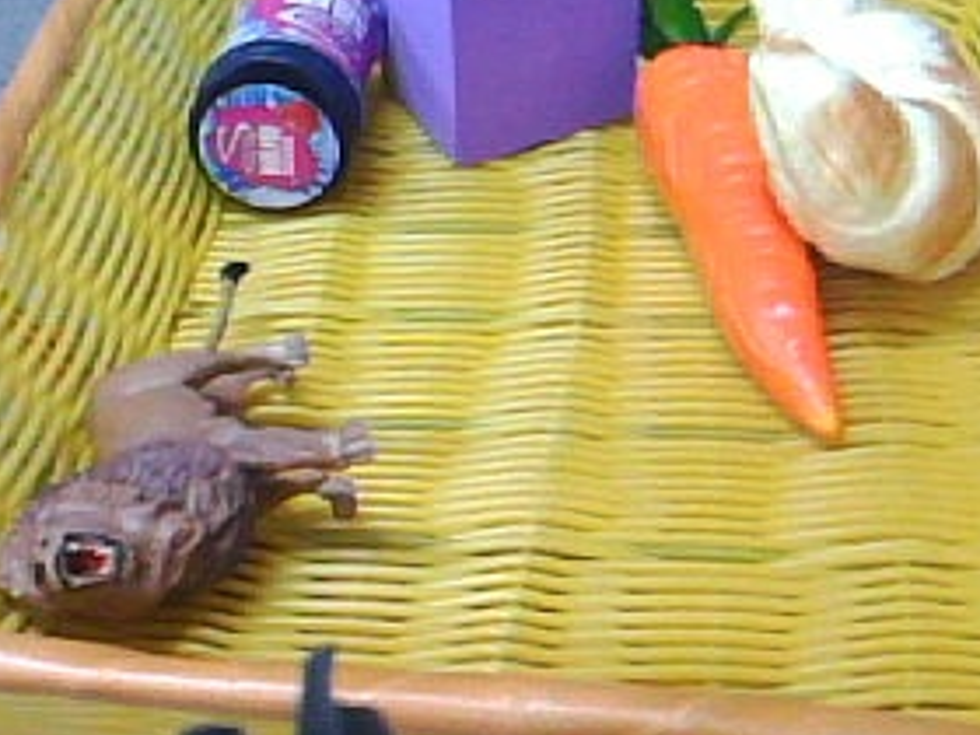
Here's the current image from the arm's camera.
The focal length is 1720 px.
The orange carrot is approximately 2.4 cm in width.
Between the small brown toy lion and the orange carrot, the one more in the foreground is the small brown toy lion.
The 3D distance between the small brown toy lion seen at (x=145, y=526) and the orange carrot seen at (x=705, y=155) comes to 20.5 cm.
